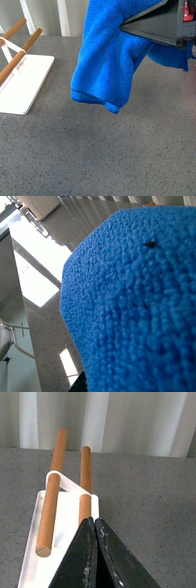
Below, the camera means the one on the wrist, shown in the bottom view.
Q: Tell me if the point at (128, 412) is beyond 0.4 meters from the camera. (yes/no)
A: Yes
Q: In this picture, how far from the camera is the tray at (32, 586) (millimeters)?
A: Around 402 millimeters
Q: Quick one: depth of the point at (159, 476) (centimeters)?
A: Around 66.1 centimeters
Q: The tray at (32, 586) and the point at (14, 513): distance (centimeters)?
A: Around 14.9 centimeters
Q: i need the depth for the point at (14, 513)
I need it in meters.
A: Around 0.513 meters
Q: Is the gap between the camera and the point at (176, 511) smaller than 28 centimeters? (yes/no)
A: No
